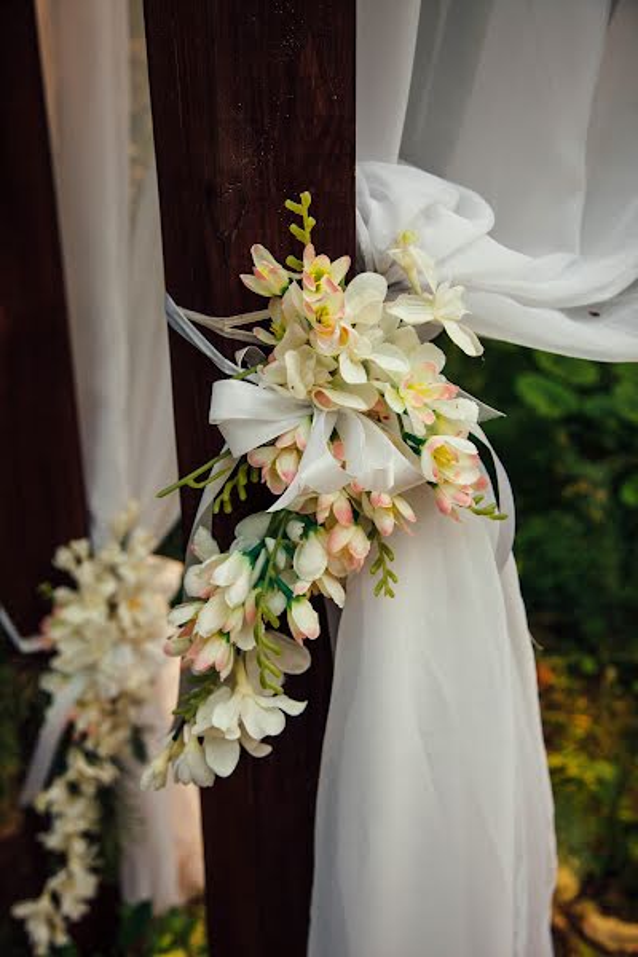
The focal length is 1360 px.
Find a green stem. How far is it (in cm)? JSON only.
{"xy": [195, 476], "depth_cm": 94.9}
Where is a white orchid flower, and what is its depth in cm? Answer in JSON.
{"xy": [244, 710], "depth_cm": 97.4}
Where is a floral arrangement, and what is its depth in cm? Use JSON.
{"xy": [319, 476], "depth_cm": 90.8}
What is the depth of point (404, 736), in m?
1.06
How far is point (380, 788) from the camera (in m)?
1.06
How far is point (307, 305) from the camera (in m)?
0.90
